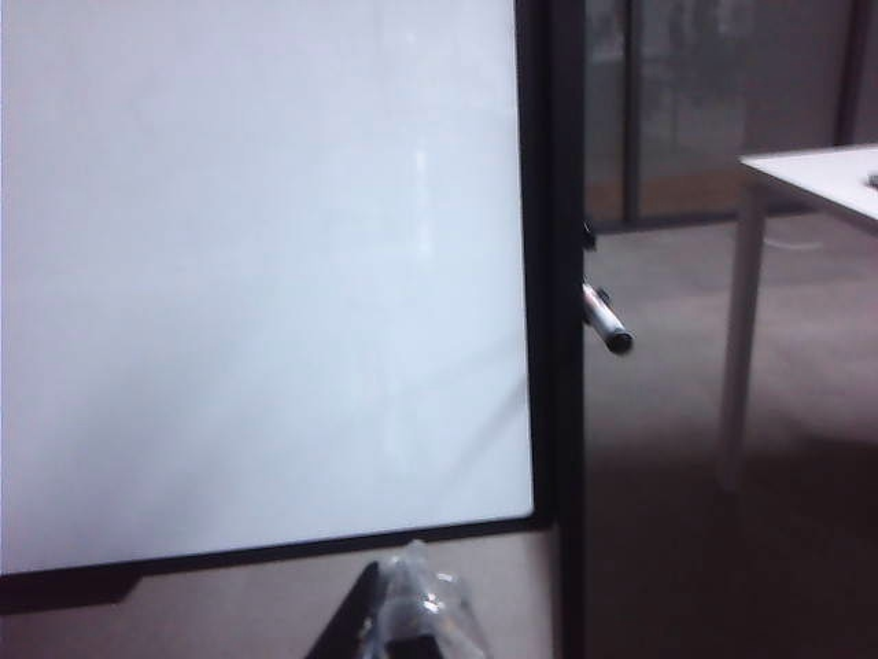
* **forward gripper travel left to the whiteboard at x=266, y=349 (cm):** 28.7
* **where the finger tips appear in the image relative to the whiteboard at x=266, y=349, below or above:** below
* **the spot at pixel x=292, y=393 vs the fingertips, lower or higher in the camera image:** higher
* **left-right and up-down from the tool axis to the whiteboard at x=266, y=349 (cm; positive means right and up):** [-11.9, -15.1]
